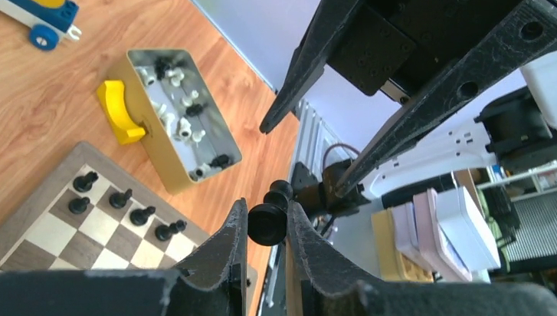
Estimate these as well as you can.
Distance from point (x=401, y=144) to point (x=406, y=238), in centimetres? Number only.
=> 69.5
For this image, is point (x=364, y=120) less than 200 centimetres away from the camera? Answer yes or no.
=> yes
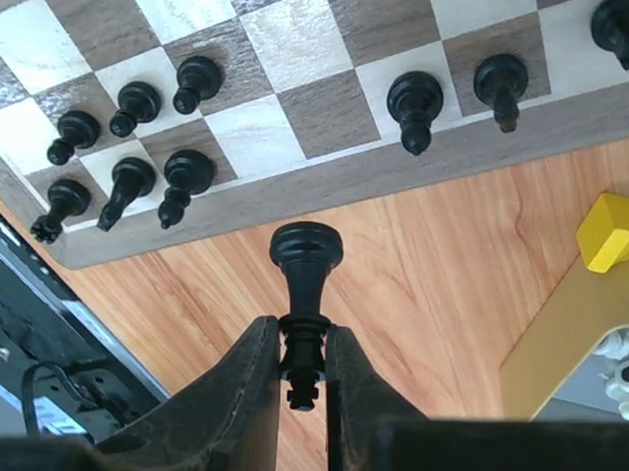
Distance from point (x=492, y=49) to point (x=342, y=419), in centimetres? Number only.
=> 15.2
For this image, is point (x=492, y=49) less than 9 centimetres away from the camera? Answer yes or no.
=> no
